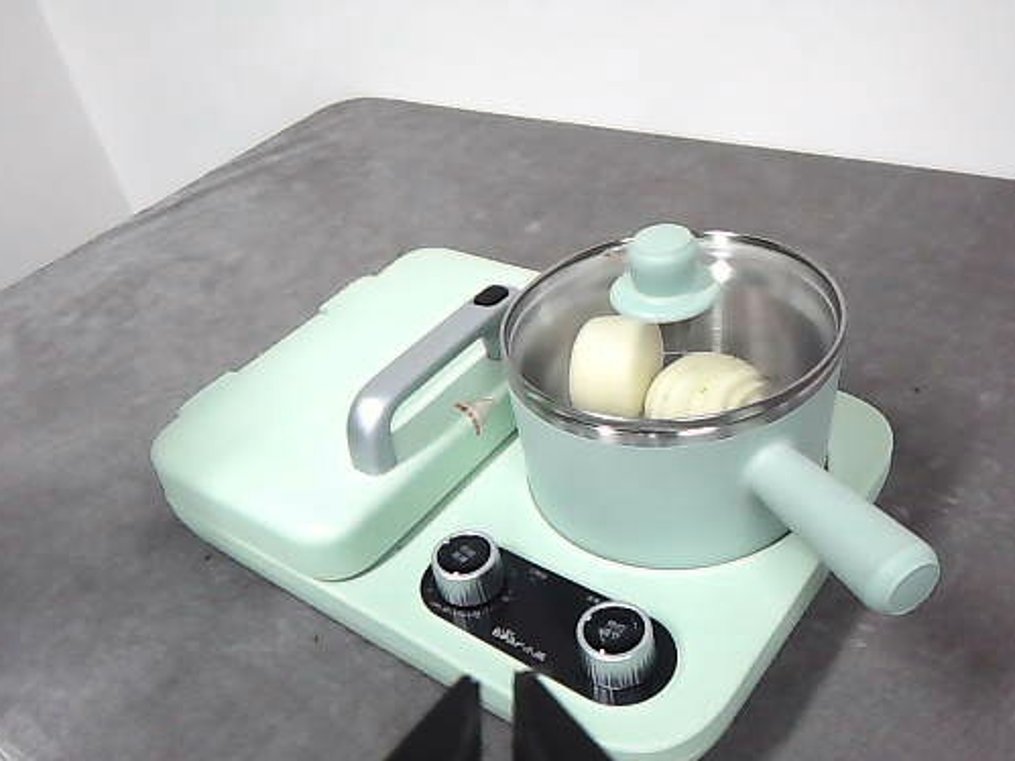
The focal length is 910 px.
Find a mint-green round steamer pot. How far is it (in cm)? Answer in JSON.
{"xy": [690, 493], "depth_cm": 39.9}
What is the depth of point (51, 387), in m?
0.754
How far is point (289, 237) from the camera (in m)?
0.886
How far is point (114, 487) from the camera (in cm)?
64.3
